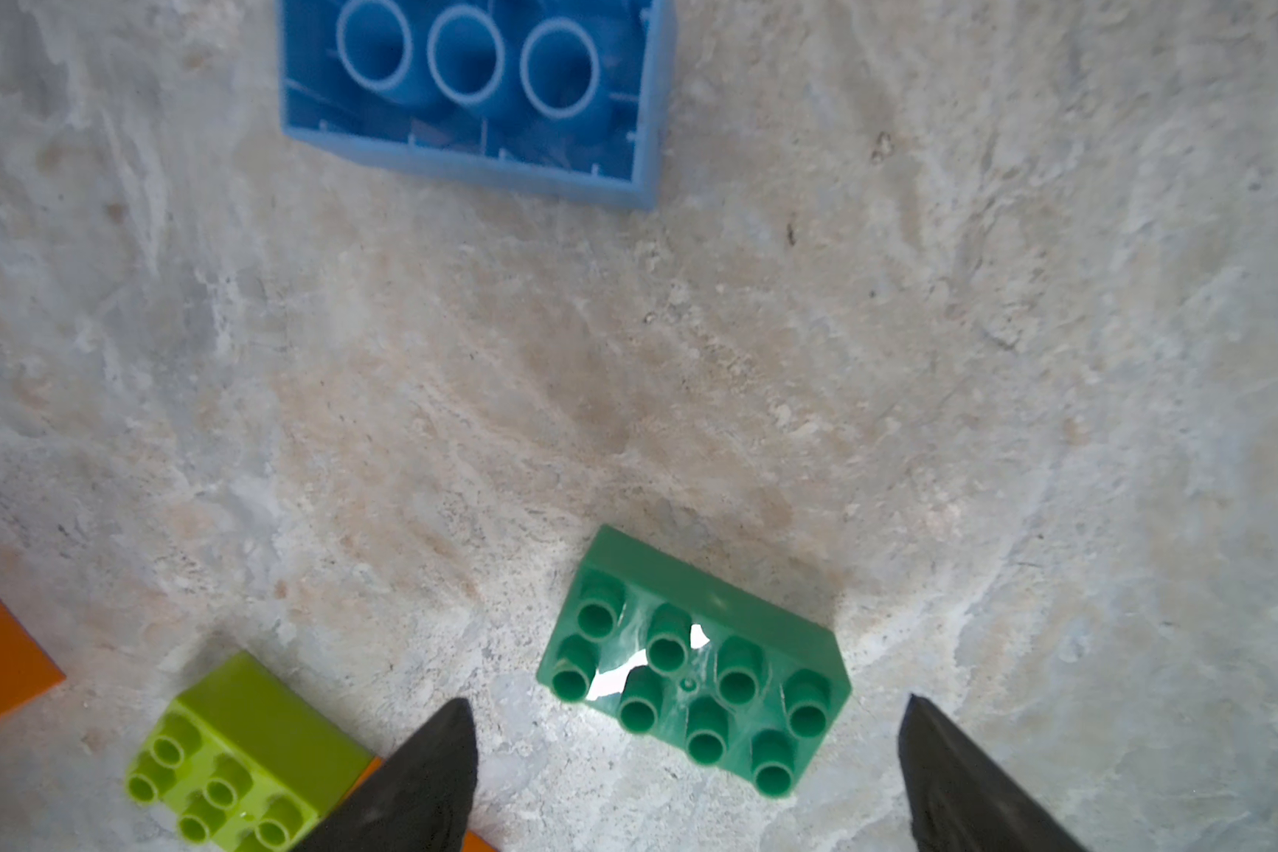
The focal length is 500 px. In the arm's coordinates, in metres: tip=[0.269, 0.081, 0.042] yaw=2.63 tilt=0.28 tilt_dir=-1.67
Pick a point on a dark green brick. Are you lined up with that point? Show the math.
Dark green brick: at (692, 672)
Going straight down, the gripper lands at: (691, 672)
Offset right in the picture ≈ 0.000 m
Offset up in the picture ≈ 0.000 m
Picture right, in the arm's axes = (cos(yaw), sin(yaw)) = (cos(2.63), sin(2.63)) = (-0.872, 0.490)
Picture up, in the arm's axes = (-sin(yaw), cos(yaw)) = (-0.490, -0.872)
Move = offset right * picture right + offset up * picture up = 0.000 * (-0.872, 0.490) + 0.000 * (-0.490, -0.872) = (0.000, 0.000) m
Target = tip + move = (0.269, 0.081) + (0.000, 0.000) = (0.269, 0.081) m
Distance to move = sqrt(0.000^2 + 0.000^2) = 0.000 m
Lined up (within 0.02 m)? 0.000 < 0.02, so yes
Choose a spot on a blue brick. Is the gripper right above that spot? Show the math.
Blue brick: at (469, 82)
Going straight down, the gripper lands at: (691, 672)
Offset right in the picture ≈ -0.040 m
Offset up in the picture ≈ 0.108 m
Picture right, in the arm's axes = (cos(yaw), sin(yaw)) = (cos(2.63), sin(2.63)) = (-0.872, 0.490)
Picture up, in the arm's axes = (-sin(yaw), cos(yaw)) = (-0.490, -0.872)
Move = offset right * picture right + offset up * picture up = -0.040 * (-0.872, 0.490) + 0.108 * (-0.490, -0.872) = (-0.018, -0.114) m
Target = tip + move = (0.269, 0.081) + (-0.018, -0.114) = (0.251, -0.033) m
Distance to move = sqrt((-0.018)^2 + (-0.114)^2) = 0.115 m
Lined up (within 0.02 m)? 0.115 >= 0.02, so no
